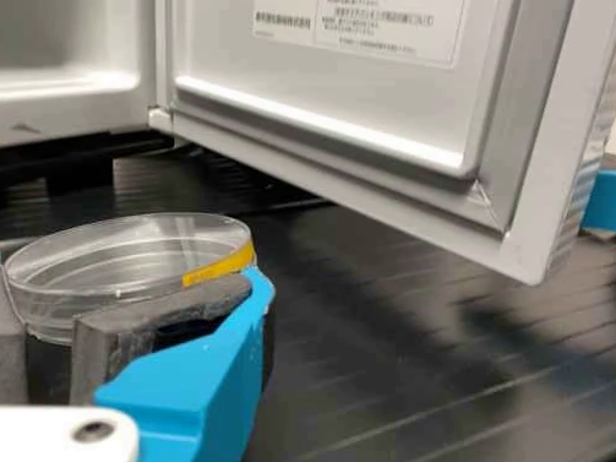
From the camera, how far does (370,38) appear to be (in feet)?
0.91

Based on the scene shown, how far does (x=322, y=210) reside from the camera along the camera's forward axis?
16.17 inches

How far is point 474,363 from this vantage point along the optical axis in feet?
0.82

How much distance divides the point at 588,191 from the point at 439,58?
0.281 feet

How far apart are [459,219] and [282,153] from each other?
5.05 inches

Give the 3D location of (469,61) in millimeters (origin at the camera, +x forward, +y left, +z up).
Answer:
(242, -69, 73)

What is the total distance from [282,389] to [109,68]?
34.2 centimetres

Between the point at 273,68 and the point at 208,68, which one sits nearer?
the point at 273,68

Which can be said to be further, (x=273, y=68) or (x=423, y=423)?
(x=273, y=68)

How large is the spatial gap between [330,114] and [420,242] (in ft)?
0.37

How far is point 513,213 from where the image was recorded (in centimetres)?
24.2

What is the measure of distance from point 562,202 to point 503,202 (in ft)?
0.08

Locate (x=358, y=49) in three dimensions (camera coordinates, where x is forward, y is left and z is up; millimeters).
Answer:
(285, -26, 93)

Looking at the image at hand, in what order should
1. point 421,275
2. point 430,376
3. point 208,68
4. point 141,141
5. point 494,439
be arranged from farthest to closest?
point 141,141 → point 208,68 → point 421,275 → point 430,376 → point 494,439

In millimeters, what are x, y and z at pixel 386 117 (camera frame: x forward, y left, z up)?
(281, -39, 57)

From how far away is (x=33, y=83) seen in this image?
0.40m

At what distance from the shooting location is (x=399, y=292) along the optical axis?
304mm

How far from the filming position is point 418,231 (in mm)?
279

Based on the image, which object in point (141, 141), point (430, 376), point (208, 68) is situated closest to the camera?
point (430, 376)

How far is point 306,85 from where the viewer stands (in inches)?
12.53

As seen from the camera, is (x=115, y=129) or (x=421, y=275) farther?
(x=115, y=129)

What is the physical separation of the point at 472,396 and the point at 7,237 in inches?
10.84

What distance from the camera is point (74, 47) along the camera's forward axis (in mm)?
476
